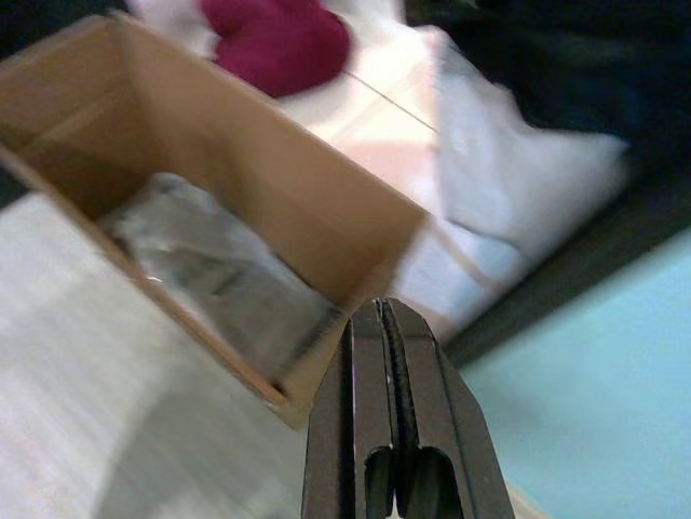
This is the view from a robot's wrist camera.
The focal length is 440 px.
For this image, determine the depth of the surface at (137, 443). Answer in centimeters. Answer: Close to 65.1 centimetres.
Quick one: depth of the white plastic bag at (518, 172)? Answer in centimeters. Answer: It's 61.8 centimetres away.
Give me the depth of the surface at (464, 271). Answer in centimeters. Answer: Roughly 83.0 centimetres from the viewpoint.
How far away does the surface at (434, 349) sit from the point where this was shot? Answer in centimeters. Answer: 8.5 centimetres or so.
